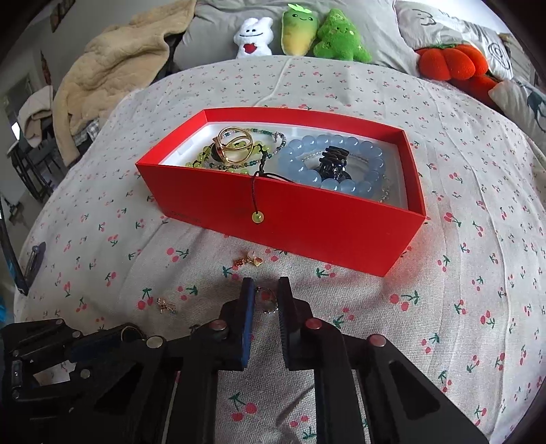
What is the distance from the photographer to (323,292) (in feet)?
0.379

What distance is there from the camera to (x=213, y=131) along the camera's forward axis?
0.566ft

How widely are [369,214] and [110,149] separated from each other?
0.433 m

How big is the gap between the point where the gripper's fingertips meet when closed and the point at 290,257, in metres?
0.024

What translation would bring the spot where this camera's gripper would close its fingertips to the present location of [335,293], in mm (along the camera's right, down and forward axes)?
(39, 0, -15)

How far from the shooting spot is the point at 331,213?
92 mm

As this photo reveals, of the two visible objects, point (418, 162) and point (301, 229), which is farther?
point (418, 162)

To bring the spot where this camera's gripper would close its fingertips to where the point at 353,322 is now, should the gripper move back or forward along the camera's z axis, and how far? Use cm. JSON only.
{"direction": "back", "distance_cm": 2.8}

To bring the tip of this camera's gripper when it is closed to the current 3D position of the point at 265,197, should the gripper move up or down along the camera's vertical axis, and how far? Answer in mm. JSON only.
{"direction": "up", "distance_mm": 53}

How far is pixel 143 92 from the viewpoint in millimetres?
473

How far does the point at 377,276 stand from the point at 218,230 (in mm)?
113

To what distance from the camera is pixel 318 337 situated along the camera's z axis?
6.8cm

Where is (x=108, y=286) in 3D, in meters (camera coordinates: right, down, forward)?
(-0.128, 0.045, 0.129)

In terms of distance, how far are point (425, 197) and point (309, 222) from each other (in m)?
0.127

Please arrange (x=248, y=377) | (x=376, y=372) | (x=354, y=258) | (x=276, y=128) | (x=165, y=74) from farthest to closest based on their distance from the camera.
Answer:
1. (x=165, y=74)
2. (x=276, y=128)
3. (x=354, y=258)
4. (x=248, y=377)
5. (x=376, y=372)

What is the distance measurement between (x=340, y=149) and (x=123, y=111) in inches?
28.52

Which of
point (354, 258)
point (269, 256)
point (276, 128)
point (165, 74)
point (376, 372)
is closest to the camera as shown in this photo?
point (376, 372)

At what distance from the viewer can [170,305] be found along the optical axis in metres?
0.120

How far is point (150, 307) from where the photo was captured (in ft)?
0.390

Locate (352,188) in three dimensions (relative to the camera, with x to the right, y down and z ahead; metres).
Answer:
(0.047, -0.023, 0.107)

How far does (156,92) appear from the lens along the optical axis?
1.399ft

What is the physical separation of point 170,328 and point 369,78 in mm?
456

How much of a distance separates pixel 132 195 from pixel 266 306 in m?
0.177

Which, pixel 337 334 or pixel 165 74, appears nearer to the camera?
pixel 337 334

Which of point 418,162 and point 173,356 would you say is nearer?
point 173,356

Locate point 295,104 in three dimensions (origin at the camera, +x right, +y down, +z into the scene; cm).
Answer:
(3.8, -17.2, 24.7)

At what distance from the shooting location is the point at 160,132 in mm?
278
